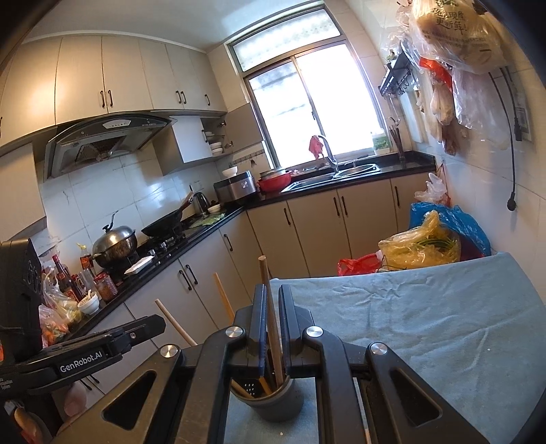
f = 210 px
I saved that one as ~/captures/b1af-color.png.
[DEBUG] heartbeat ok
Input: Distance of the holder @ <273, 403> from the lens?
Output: Close to 0.2 m.
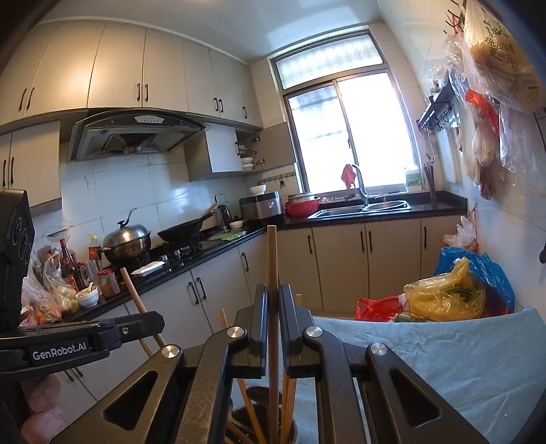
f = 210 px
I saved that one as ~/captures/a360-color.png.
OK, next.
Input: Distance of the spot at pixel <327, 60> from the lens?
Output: Roughly 1.5 m.
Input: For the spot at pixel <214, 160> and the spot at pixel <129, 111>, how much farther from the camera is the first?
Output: 0.7 m.
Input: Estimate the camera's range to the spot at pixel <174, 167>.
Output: 1.5 m, roughly.
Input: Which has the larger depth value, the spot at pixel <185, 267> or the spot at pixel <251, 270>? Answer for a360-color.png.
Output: The spot at pixel <251, 270> is farther.
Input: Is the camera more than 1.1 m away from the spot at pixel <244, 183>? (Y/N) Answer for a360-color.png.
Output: Y
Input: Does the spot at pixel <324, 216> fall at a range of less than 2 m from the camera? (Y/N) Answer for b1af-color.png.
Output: Y
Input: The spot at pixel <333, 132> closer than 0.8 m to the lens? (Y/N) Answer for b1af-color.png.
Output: N
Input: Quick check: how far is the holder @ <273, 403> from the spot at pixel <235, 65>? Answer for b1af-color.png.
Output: Just about 2.4 m.
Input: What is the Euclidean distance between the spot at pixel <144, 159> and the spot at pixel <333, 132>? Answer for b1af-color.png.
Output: Straight line: 1.6 m.
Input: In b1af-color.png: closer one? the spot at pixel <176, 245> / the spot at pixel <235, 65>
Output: Closer: the spot at pixel <176, 245>
